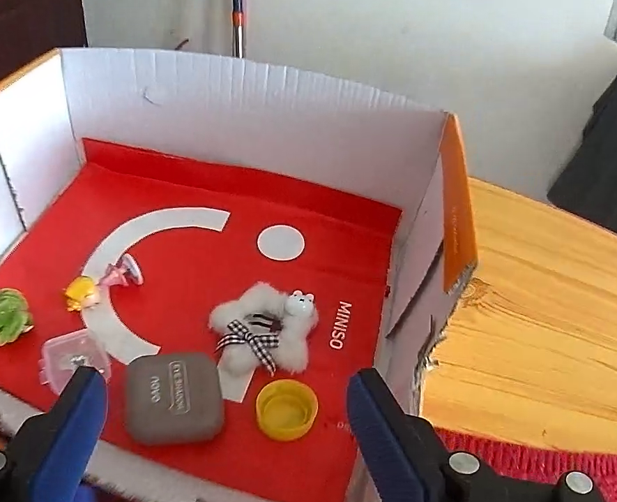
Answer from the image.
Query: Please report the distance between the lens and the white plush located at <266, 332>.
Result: 22.7 centimeters, roughly.
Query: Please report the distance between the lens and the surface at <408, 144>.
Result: 25.7 centimeters, roughly.
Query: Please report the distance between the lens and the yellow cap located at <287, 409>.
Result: 20.3 centimeters, roughly.
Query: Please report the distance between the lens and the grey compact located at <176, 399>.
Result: 18.5 centimeters, roughly.
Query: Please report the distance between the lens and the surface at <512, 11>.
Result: 96.7 centimeters, roughly.
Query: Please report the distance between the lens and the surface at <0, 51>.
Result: 98.3 centimeters, roughly.
